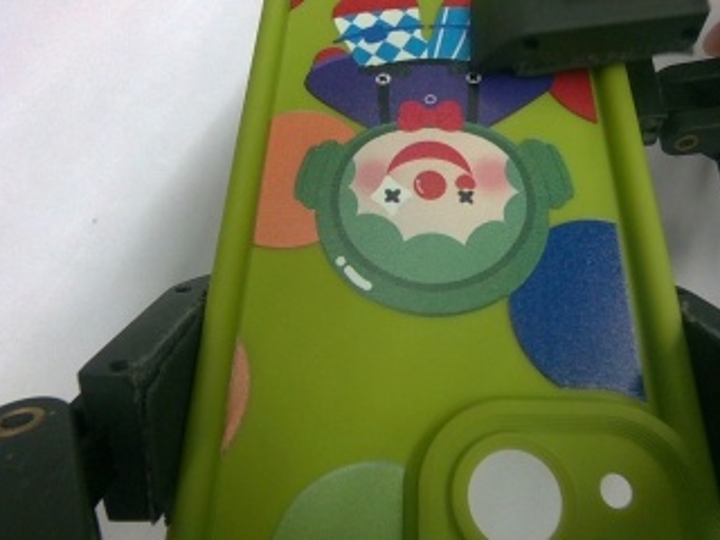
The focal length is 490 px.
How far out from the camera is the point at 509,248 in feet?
0.26

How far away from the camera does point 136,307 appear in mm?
162

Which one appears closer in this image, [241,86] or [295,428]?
[295,428]

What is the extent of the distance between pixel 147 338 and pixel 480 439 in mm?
48

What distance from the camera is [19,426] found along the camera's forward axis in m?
0.06

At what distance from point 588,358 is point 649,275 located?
0.057 ft

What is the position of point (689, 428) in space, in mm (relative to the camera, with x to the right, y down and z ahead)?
(47, 23, 68)

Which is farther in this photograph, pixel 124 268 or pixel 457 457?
pixel 124 268

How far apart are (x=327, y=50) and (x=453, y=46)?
0.03 meters

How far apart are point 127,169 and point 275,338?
5.13 inches

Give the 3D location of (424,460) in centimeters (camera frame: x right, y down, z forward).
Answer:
(0.9, 2.6, 6.6)

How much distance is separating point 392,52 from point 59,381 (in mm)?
139

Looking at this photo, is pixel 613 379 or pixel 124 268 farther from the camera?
pixel 124 268

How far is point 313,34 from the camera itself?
0.323ft

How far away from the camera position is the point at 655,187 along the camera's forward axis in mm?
186

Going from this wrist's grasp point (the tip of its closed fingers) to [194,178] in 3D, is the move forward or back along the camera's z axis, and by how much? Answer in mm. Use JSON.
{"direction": "forward", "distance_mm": 65}

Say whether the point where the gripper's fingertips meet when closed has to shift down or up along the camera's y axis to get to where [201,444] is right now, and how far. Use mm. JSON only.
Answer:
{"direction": "down", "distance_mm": 18}

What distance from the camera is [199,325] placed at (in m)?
0.08

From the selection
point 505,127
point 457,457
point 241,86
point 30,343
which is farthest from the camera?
point 241,86

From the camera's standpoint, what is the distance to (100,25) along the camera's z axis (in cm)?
19.8

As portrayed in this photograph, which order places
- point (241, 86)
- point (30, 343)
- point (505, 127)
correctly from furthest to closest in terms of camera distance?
point (241, 86), point (30, 343), point (505, 127)

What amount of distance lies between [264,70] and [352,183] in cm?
3.0

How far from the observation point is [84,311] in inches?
6.34

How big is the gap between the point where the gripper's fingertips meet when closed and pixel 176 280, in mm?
92

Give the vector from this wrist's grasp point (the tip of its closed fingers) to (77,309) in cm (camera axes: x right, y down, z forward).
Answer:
(-10.5, 0.5, 4.8)

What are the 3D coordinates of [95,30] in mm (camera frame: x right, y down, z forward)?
(-105, -95, 197)

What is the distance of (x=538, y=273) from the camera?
7.8cm
